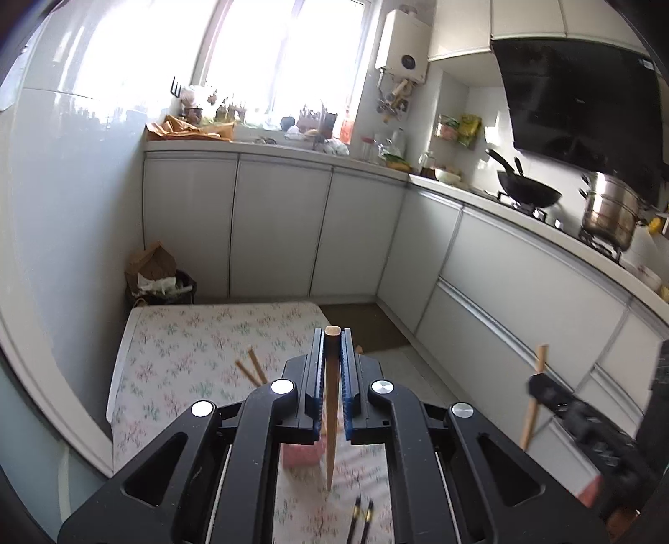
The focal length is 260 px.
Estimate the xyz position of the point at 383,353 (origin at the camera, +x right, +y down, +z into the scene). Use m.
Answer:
(0.228, 0.373, 1.156)

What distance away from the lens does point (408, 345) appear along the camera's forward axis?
1.237m

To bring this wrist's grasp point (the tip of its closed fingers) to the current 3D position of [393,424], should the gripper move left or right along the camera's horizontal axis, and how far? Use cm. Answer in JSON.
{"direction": "right", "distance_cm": 1.7}

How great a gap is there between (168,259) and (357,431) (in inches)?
38.19

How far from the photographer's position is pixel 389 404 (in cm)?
7.2

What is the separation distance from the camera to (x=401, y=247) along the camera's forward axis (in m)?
1.273

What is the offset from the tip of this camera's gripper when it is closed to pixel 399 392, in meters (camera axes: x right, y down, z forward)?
(0.021, 0.004, -0.054)

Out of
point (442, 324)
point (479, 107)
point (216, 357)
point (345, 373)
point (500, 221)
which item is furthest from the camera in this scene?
point (479, 107)

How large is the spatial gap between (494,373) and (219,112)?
1.862 m

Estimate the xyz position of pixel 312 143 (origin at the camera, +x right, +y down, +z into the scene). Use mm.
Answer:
(-126, -748, 1341)

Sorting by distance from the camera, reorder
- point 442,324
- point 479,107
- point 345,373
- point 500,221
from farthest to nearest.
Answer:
1. point 479,107
2. point 442,324
3. point 500,221
4. point 345,373

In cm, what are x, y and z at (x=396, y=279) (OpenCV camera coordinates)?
(31.9, 2.9, 131.3)

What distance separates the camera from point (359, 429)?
0.064 metres

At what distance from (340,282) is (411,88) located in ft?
4.668

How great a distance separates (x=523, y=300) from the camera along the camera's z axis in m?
0.664

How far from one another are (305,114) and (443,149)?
0.904m

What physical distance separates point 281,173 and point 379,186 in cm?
46.9

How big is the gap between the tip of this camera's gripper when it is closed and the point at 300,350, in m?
0.532

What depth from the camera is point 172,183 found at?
0.823 metres

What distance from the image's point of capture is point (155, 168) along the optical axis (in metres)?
0.765

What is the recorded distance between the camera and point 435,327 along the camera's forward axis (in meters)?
1.048

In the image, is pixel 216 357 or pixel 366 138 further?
pixel 366 138

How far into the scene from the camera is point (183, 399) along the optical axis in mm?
409

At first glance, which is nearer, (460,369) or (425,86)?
(460,369)

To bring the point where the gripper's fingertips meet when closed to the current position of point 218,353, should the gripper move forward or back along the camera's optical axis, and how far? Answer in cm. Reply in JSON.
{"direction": "forward", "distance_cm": 42.1}

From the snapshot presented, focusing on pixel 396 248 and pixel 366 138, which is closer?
pixel 396 248

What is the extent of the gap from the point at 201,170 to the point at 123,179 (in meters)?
0.326
